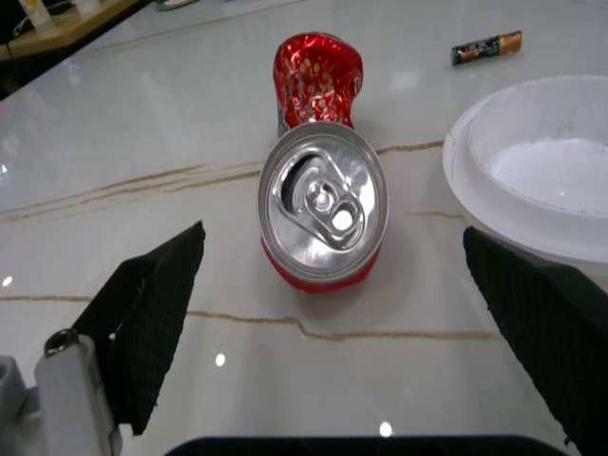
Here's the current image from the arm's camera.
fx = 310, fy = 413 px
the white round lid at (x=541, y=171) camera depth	14.4 centimeters.
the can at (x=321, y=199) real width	5.2 centimeters.
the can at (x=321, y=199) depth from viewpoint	12.2 centimeters.
